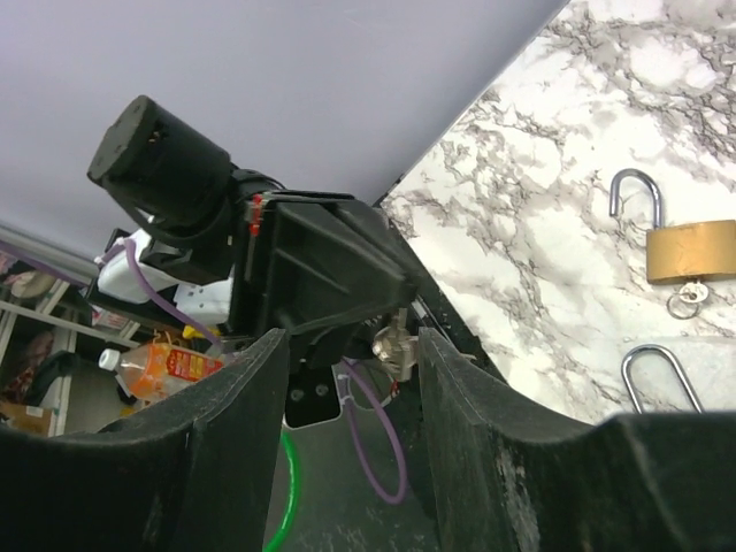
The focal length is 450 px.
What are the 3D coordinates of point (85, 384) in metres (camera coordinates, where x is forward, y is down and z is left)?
(2.454, 0.584, 1.568)

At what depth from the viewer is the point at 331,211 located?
0.744 feet

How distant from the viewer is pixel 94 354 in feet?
8.234

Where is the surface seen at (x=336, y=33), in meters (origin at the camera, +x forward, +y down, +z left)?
(0.592, -0.323, 0.046)

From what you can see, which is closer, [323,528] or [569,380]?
[569,380]

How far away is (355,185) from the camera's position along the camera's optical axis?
749mm

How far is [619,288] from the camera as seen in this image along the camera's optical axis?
43.0 centimetres

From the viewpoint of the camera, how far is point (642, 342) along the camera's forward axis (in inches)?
15.70

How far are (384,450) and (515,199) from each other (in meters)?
0.341

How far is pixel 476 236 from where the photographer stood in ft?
1.875

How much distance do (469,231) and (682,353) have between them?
0.275 metres

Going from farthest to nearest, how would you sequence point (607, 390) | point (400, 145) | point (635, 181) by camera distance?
point (400, 145), point (635, 181), point (607, 390)

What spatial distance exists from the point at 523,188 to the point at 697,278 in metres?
0.222

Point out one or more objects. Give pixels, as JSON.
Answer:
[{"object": "small key ring", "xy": [687, 297]}]

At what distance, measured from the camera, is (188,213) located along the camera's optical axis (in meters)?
0.273

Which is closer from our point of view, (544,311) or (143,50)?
(544,311)

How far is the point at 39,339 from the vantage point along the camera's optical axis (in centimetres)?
235.7

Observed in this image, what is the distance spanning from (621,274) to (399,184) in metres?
0.371
